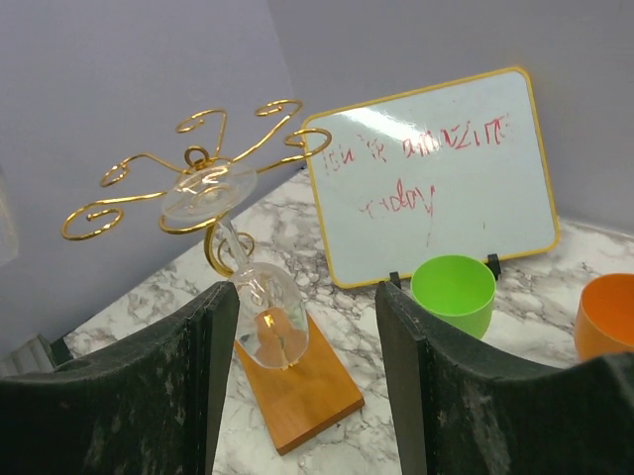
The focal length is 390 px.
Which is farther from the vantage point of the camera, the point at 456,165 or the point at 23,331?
the point at 23,331

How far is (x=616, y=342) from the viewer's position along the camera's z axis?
12.17 inches

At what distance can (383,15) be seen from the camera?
672 millimetres

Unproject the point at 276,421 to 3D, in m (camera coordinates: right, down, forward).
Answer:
(-0.053, 0.222, 0.475)

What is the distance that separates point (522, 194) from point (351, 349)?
0.34 meters

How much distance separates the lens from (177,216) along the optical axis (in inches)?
9.94

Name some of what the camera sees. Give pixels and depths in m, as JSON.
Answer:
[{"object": "rack", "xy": [302, 401], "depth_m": 0.488}]

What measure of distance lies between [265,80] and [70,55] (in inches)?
15.80

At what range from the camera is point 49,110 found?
0.63m

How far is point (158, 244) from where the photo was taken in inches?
32.96

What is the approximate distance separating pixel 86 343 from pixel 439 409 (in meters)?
0.78

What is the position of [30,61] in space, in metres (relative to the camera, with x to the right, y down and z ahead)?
(-0.450, -0.278, 0.596)

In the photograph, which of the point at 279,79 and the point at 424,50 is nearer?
the point at 424,50

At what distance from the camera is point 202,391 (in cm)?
10.4

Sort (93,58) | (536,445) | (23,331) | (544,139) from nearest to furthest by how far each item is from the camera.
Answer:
(536,445) → (544,139) → (93,58) → (23,331)

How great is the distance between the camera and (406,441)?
0.10 m

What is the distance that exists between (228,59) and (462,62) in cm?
48.0

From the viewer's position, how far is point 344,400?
1.561 ft
